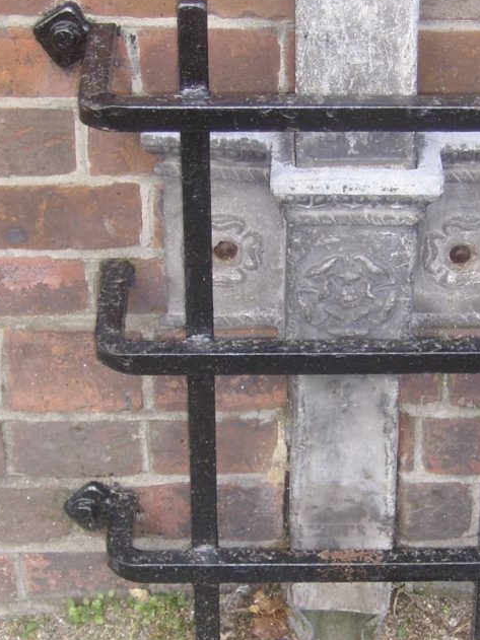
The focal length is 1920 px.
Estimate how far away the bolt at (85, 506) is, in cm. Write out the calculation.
Endpoints: (92, 481), (92, 531)
Physical size ≈ 4.4 cm
Apparent size = 531 - 481 = 50 px
Distance from the camera = focal length * physical size / apparent size = 1920 * 4.4 / 50 = 169.0 cm
